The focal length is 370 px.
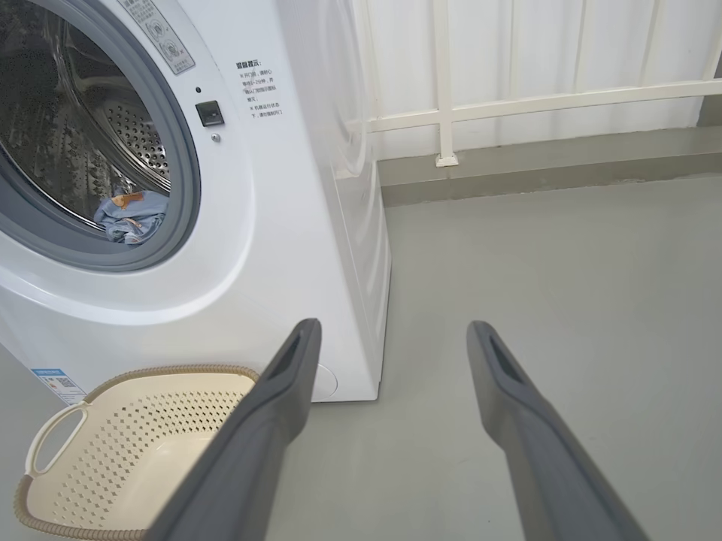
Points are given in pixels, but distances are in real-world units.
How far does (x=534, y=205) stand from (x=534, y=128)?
1.052 ft

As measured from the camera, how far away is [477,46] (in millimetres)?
974

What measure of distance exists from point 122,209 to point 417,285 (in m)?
0.54

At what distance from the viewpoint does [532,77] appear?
1003mm

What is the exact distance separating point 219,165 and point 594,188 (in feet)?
3.33

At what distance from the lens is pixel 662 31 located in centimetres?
89.5

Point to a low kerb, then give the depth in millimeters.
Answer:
(616, 161), 962 millimeters

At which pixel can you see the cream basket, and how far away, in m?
(128, 451), 0.564 m

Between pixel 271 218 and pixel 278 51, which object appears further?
pixel 271 218

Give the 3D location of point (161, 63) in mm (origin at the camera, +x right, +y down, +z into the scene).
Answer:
(-178, -185, 330)

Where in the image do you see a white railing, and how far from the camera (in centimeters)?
(577, 97), 99.2 centimeters

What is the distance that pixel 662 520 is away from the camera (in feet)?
1.21

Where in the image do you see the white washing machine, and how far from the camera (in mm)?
(277, 249), 410 mm

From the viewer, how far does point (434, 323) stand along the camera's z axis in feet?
2.27

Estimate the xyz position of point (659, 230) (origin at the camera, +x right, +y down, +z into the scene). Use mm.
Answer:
(676, -91, 783)

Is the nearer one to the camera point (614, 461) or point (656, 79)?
point (614, 461)

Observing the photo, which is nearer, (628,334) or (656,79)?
(628,334)

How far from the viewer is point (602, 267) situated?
2.375 feet

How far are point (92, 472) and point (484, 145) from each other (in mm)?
1235

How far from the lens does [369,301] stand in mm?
553

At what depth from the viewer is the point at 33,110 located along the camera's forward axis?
57.3cm
